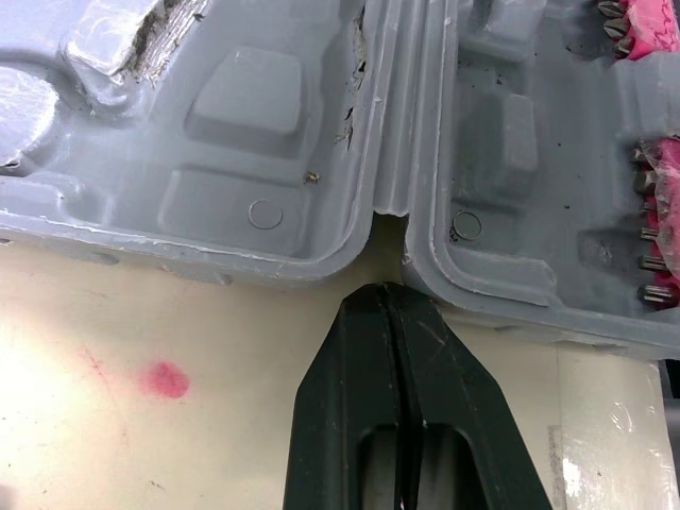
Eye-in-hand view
Depth to the point at (566, 57), please. Answer: 12.4 cm
What's the z-distance of the point at (175, 260) from the camera? Answer: 7.9 cm
Report the depth value at the point at (78, 459). Answer: 8.1 cm
Calculate the distance from the point at (175, 260) to the point at (566, 57). Answer: 12.3 cm
Does the camera see the point at (66, 369) from a shorter distance than the point at (494, 112)? Write 1 for yes and 0 for no. Answer: 1
I'm wondering how far the point at (494, 112) is from the point at (66, 369). Answer: 11.8 cm
